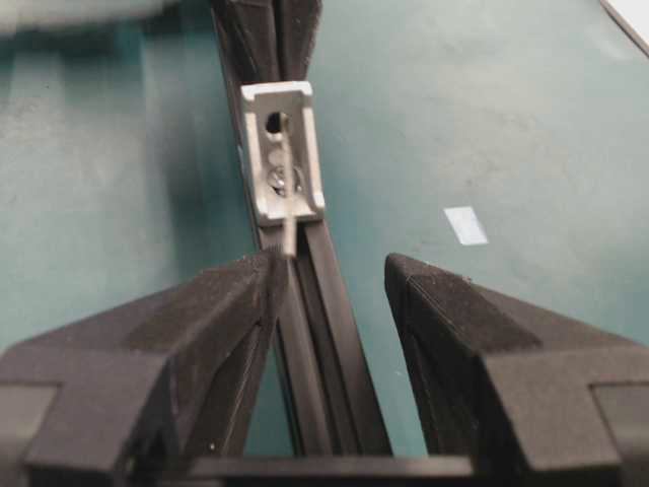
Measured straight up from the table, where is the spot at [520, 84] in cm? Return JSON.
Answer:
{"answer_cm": 0.0}
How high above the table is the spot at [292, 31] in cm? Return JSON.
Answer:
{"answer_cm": 6.5}
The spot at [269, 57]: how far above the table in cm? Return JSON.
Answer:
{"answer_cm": 6.0}
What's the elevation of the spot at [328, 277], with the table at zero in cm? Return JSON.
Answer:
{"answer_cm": 3.8}
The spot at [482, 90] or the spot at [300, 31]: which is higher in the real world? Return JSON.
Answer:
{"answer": "spot at [300, 31]"}
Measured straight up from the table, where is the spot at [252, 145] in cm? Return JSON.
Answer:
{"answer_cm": 5.2}
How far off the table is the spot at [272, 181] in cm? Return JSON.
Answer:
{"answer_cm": 4.1}
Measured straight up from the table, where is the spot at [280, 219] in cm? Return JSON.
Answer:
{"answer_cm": 3.9}
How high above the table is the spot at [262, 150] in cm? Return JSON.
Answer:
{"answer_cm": 4.6}
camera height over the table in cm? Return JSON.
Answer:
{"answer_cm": 17.0}
